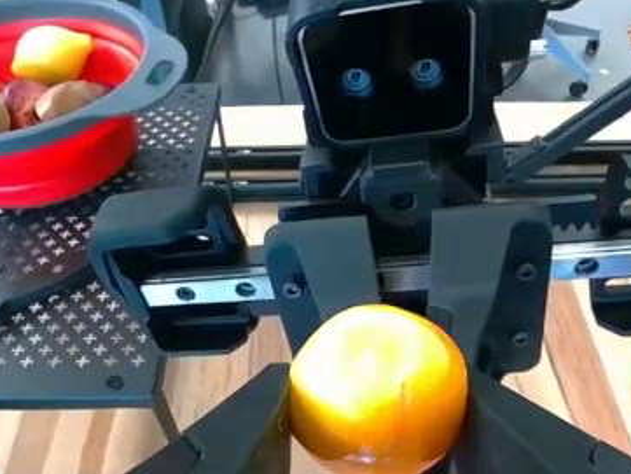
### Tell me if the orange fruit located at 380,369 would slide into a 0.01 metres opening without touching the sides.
No.

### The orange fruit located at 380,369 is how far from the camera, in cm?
8.9

